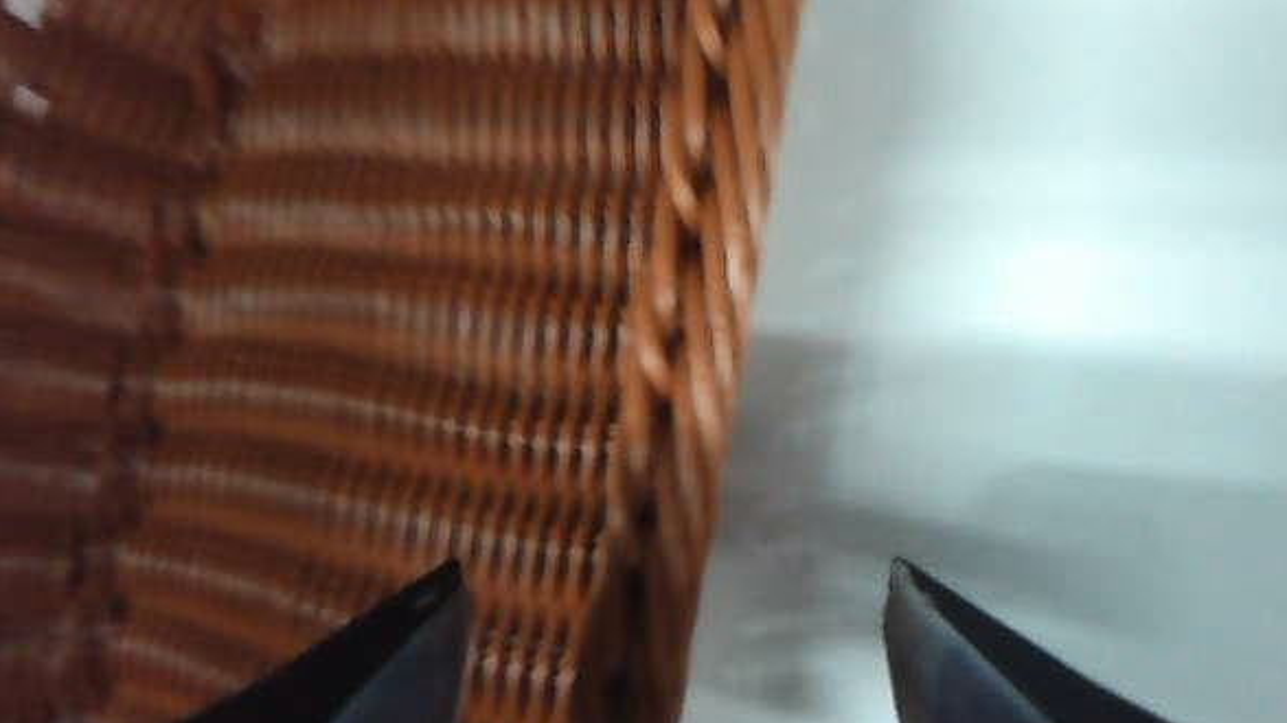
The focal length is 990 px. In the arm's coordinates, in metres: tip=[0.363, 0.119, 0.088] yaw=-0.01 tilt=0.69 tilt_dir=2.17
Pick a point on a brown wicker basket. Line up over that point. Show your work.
Brown wicker basket: at (367, 174)
Going straight down, the gripper lands at: (827, 615)
Offset right in the picture ≈ -0.098 m
Offset up in the picture ≈ 0.093 m
Picture right, in the arm's axes = (cos(yaw), sin(yaw)) = (cos(-0.01), sin(-0.01)) = (1.000, -0.010)
Picture up, in the arm's axes = (-sin(yaw), cos(yaw)) = (0.010, 1.000)
Move = offset right · picture right + offset up · picture up = -0.098 · (1.000, -0.010) + 0.093 · (0.010, 1.000) = (-0.097, 0.094) m
New position = tip + move = (0.363, 0.119) + (-0.097, 0.094) = (0.266, 0.213) m
Distance to move = √((-0.097)² + 0.094²) = 0.135 m
Already lined up (within 0.02 m)? 0.135 ≥ 0.02, so no
